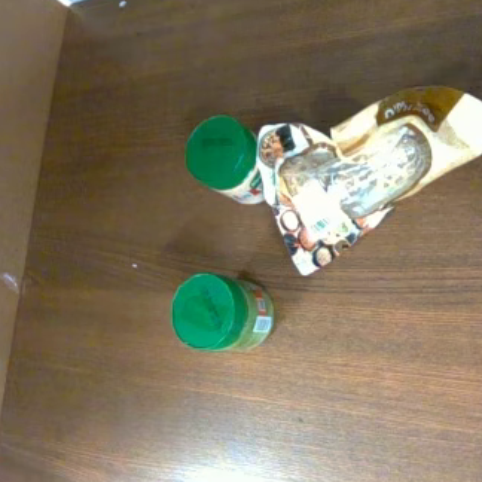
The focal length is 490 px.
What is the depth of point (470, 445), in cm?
38.6
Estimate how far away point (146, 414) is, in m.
0.523
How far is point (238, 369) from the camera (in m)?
0.486
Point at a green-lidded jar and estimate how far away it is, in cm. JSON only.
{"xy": [222, 307], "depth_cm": 41.0}
